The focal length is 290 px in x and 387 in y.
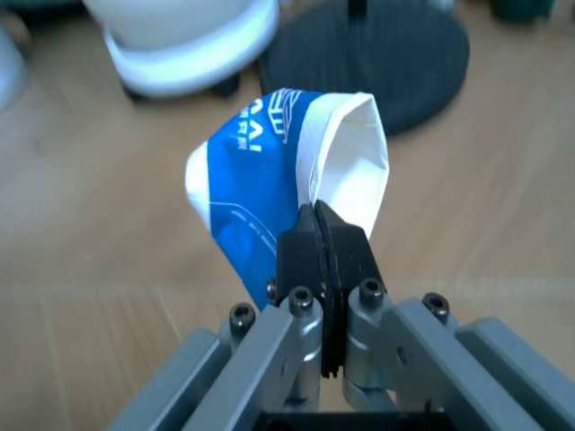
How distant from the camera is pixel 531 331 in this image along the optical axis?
1.075ft

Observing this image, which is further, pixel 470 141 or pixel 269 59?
pixel 269 59

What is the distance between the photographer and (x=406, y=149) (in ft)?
1.63

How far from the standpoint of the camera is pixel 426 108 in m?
0.49

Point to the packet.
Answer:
(287, 170)

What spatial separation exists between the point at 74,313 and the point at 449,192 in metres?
0.59

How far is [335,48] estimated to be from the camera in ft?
1.94

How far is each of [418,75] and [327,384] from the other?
1.435 ft

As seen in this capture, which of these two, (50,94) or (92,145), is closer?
(92,145)

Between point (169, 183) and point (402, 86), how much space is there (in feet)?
1.47

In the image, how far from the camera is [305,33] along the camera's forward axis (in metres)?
0.64

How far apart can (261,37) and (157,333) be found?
0.48 metres

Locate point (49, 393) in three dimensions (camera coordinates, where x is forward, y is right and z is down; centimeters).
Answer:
(37.6, -31.0, 17.5)

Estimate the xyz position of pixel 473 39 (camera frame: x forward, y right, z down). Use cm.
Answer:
(63.0, 41.4, -29.1)

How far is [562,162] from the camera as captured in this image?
0.44 m

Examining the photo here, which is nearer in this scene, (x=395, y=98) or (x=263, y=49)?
(x=395, y=98)

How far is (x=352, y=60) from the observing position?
56.3 centimetres

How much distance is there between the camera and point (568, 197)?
405mm
